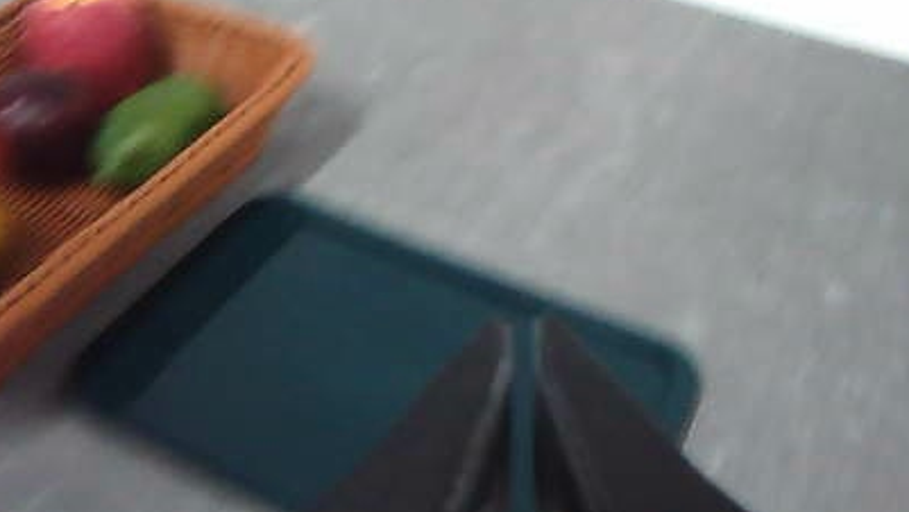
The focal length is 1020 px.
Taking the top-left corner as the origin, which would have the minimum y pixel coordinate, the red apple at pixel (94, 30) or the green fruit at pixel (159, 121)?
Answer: The red apple.
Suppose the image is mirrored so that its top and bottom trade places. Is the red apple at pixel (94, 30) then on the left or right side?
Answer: Left.
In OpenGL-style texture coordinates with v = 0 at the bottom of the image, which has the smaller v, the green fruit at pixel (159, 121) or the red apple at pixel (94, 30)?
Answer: The green fruit.
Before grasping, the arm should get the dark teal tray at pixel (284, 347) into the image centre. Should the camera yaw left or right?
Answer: Left.
